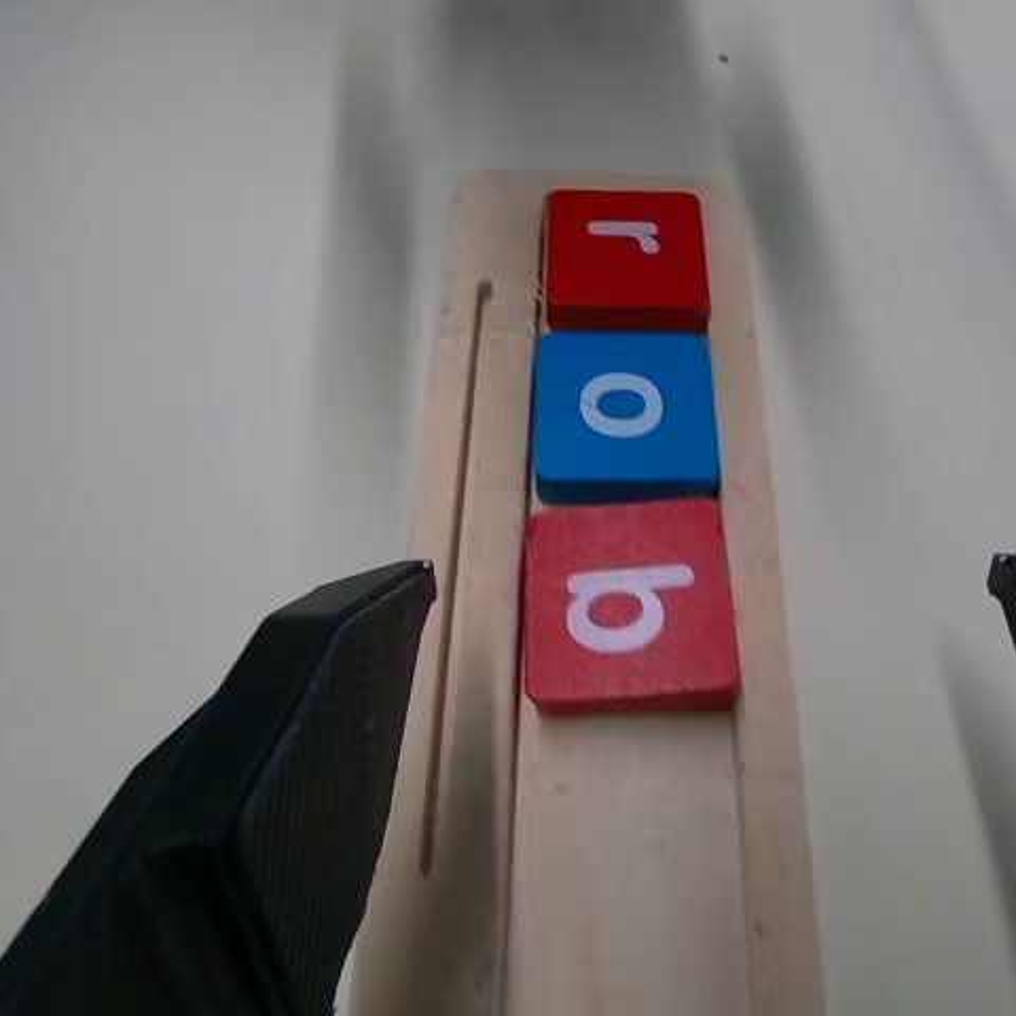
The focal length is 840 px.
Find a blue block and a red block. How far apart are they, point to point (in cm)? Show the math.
Blue block: pixel (627, 432), depth ≈ 12.6 cm
Red block: pixel (627, 608), depth ≈ 11.4 cm
Gap across the image ≈ 2.5 cm
Depth gap = 12.6 - 11.4 = 1.2 cm
Straight-line distance = √(gap across the image² + depth gap²) = √(2.5² + 1.2²) = 2.8 cm
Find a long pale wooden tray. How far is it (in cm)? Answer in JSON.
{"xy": [581, 866], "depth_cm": 10.7}
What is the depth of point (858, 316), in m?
0.162
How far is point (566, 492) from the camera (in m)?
0.124
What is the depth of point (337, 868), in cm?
7.1
